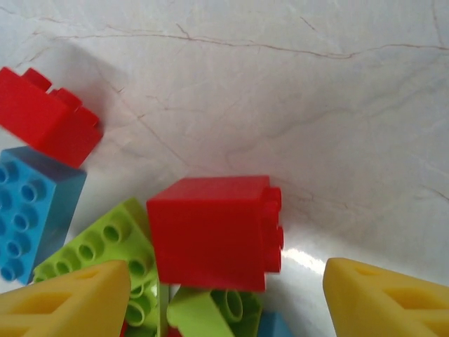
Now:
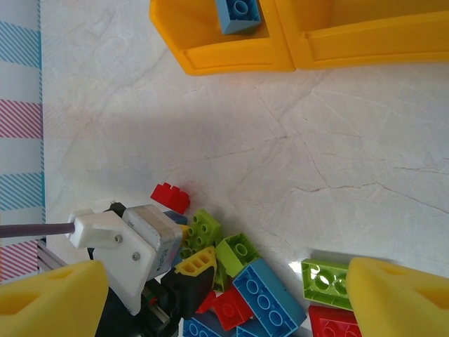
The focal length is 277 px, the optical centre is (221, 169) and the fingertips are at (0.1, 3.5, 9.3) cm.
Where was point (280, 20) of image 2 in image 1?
out of view
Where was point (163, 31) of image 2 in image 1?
out of view
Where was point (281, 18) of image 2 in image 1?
out of view
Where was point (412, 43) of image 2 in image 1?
out of view
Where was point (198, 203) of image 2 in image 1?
[128, 148]
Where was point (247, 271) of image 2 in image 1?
out of view
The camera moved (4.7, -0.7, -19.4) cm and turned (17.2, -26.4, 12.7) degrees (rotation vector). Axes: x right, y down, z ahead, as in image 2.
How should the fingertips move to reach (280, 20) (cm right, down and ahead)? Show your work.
Same point in image 1: out of view, so can't triangulate
Depth by eye: about 17.8 cm
Right of the camera: about 3.9 cm
Down from the camera: about -9.7 cm
Offset = (right, down, depth) - fingertips = (3.9, -9.7, 17.8) - (0.1, 3.5, 9.3) = (3.8, -13.2, 8.5) cm
Between the fingers? no
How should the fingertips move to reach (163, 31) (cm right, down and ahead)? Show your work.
Same point in image 1: out of view, so can't triangulate
Depth by eye: about 24.5 cm
Right of the camera: about -5.1 cm
Down from the camera: about -12.4 cm
Offset = (right, down, depth) - fingertips = (-5.1, -12.4, 24.5) - (0.1, 3.5, 9.3) = (-5.2, -15.9, 15.2) cm
Between the fingers? no
